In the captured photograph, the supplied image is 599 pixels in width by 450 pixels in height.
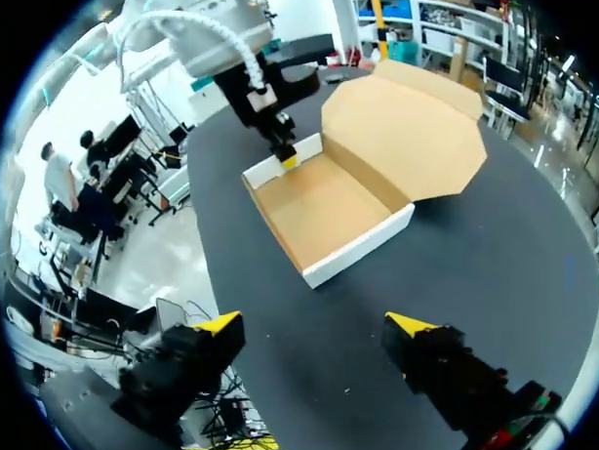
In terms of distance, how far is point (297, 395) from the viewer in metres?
0.157

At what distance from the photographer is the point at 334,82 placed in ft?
1.783

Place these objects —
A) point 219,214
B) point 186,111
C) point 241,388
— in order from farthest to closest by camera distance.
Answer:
point 186,111
point 241,388
point 219,214

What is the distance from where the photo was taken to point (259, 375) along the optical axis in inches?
6.97

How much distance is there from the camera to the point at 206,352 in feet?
0.214

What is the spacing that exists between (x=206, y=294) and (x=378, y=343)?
3.473ft

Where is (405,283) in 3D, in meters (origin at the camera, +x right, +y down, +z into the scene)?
(0.115, 0.063, 0.195)

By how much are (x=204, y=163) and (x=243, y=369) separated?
43.4 centimetres

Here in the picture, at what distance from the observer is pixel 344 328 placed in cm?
18.7

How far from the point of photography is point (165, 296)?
1.168 m

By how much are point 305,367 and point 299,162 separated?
300mm

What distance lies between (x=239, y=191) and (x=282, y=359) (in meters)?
0.268

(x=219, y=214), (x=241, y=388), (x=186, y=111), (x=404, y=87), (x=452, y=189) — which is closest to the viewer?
(x=452, y=189)

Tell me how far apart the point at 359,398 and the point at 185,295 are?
1.303m

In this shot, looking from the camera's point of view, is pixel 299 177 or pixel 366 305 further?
pixel 299 177

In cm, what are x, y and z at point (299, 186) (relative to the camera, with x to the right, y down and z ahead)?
(0.1, -5.8, 30.6)

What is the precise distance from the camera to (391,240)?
0.743 feet

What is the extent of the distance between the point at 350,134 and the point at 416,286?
22.3cm

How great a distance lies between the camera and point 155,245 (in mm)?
1493

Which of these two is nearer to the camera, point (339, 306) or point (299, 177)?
point (339, 306)

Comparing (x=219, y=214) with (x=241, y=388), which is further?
(x=241, y=388)

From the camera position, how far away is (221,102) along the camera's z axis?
7.667 feet

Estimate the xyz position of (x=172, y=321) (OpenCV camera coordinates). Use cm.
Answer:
(-65.7, 47.4, 80.7)
